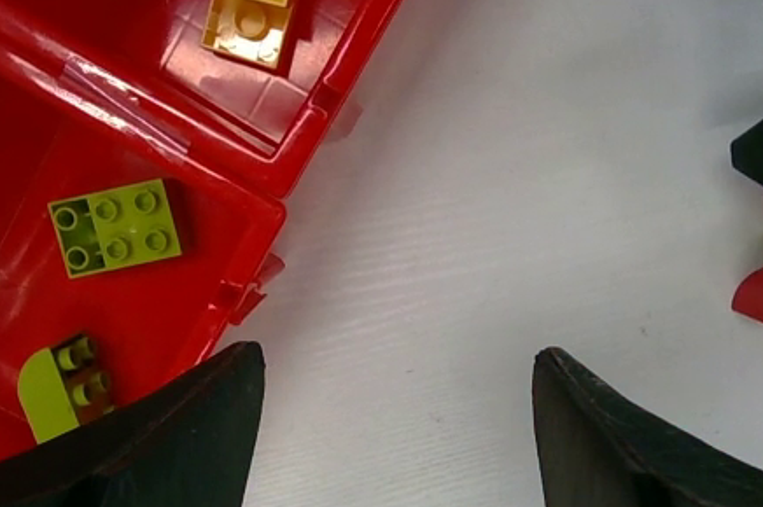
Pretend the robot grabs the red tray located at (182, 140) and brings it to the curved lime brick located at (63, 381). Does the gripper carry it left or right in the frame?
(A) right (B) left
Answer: B
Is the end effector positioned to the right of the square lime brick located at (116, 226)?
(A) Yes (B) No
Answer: A
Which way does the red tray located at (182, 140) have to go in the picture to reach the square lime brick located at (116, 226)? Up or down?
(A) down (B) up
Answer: A
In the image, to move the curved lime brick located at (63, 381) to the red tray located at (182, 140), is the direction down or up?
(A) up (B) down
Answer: A
